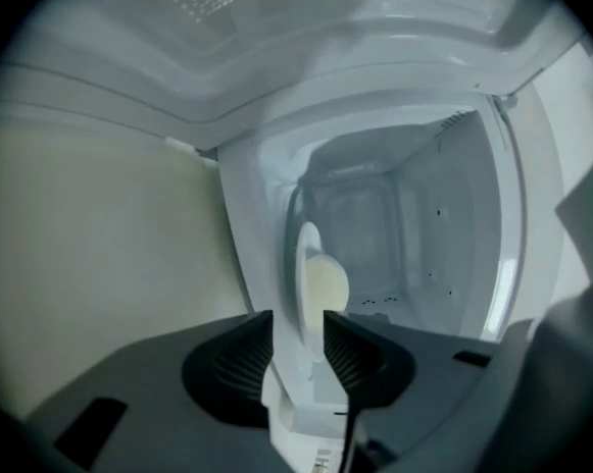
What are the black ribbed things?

Gripper fingers

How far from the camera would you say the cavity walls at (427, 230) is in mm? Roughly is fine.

208

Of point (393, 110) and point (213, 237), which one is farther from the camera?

point (213, 237)

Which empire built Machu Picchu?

The Inca Empire

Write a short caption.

Gripper at an open microwave-like compartment

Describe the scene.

A gripper with two black ribbed fingers reaches toward an open, pale boxy compartment that looks like the inside of a microwave. Between the fingers is a round white dish-like object with a cream-coloured rounded part beside it. A plain beige surface fills the left side, and the view is rounded by a wide-angle lens.

